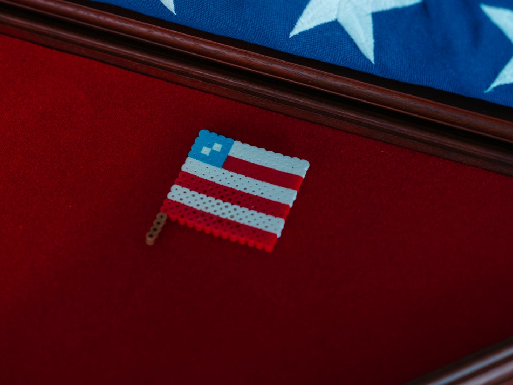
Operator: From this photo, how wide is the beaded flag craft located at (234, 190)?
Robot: Approximately 0.071 m.
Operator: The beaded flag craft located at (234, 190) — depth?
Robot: Approximately 0.443 m.
